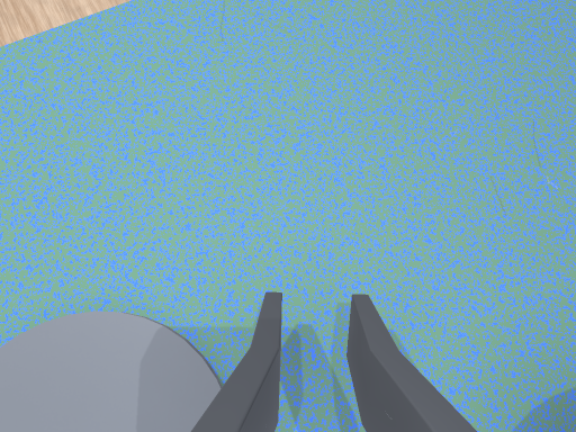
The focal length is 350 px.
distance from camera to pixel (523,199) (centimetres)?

Close to 14.7 centimetres.

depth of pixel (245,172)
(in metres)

Its depth is about 0.143 metres.

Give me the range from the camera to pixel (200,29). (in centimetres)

16.0 centimetres, roughly.

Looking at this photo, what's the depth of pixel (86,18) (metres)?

Its depth is about 0.158 metres.

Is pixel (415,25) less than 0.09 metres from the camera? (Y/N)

N

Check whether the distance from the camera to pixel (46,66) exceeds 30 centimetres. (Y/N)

N

